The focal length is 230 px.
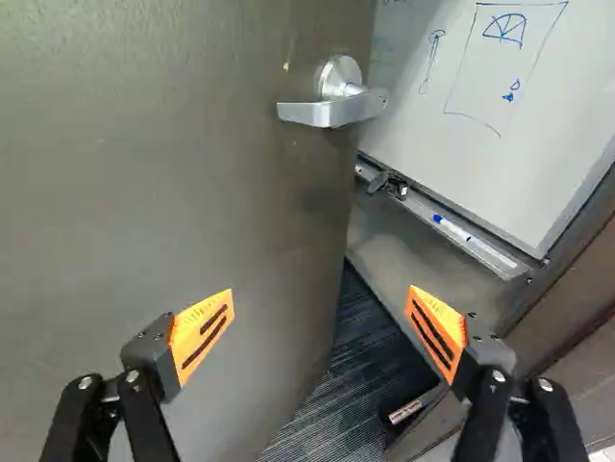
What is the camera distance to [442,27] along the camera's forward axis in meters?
0.55

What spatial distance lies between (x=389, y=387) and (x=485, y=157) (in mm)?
898

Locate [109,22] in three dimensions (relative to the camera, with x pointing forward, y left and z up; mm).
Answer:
(131, 124, 130)

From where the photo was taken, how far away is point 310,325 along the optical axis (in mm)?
586

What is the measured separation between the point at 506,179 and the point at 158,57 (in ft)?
2.17

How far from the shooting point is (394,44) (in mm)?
686

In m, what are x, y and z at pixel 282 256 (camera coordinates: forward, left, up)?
(0.368, 0.052, -0.027)

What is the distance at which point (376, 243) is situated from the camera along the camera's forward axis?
113.9 cm

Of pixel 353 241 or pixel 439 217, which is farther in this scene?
pixel 353 241

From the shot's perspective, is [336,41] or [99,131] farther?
[336,41]

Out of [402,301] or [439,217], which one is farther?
[402,301]

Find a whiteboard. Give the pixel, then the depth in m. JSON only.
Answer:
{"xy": [537, 97], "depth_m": 0.435}

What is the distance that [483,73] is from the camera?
50.5cm

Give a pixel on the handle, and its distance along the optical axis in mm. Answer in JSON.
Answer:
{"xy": [332, 107], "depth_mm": 236}

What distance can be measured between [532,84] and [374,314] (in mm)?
1026

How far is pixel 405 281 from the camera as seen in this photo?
1.02 metres

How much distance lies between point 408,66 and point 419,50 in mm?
48

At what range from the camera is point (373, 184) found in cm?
82.3

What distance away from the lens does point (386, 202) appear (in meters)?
1.00
